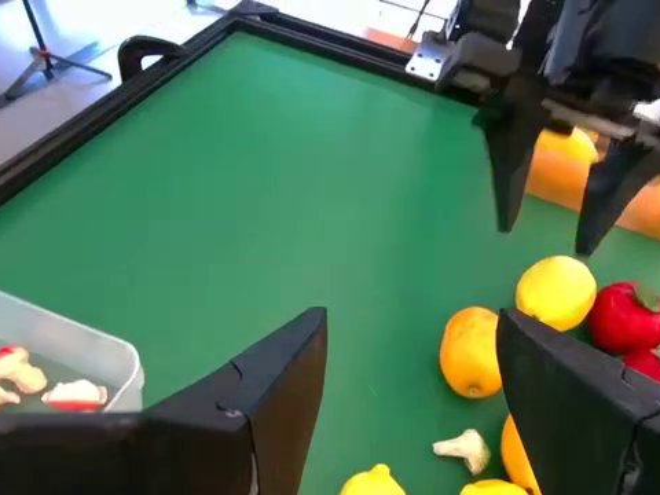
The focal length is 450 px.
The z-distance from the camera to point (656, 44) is 0.19 meters.
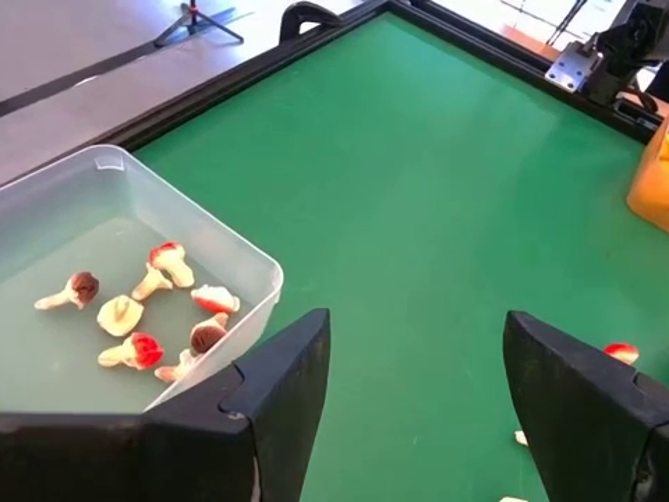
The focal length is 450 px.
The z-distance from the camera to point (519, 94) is 0.65 meters.
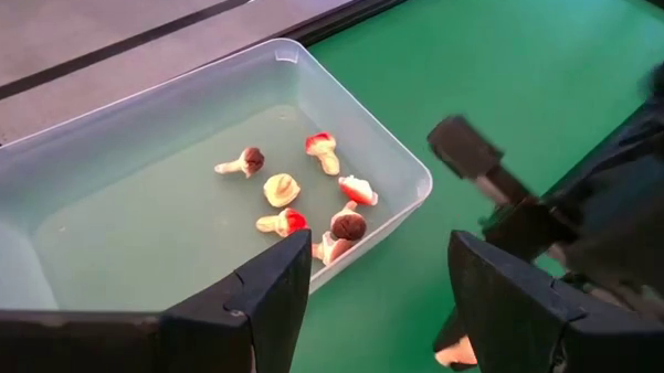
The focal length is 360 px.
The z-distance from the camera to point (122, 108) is 0.26 meters.
